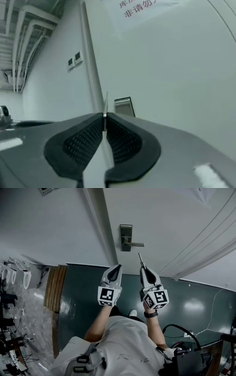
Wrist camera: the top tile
Depth check: is the paper sign at 143,2 in front of the spot at 53,46 from the camera's point of view? (Y/N)
=> Y
Which is nearer in depth, the spot at 164,80 or the lock plate at 125,106?
=> spot at 164,80
Please report how much more distance separates the camera from the spot at 107,66 than from the spot at 165,99. Answer in mm. Digits only.
=> 83
Checking: how far is the spot at 60,8 from my camera right now, in mm? Digits only.
=> 703
Ranking the spot at 59,7 and the spot at 37,94 by distance from the camera, which comes out farther?
=> spot at 37,94
